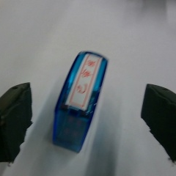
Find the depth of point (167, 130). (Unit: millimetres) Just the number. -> 80
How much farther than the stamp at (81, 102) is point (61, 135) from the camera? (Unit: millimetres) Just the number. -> 22
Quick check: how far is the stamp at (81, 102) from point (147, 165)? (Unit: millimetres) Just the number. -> 85
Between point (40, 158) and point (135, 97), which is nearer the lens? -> point (40, 158)
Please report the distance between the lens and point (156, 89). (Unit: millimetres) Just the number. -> 90
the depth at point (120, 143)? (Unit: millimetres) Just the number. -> 130
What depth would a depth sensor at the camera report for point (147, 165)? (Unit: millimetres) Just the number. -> 124
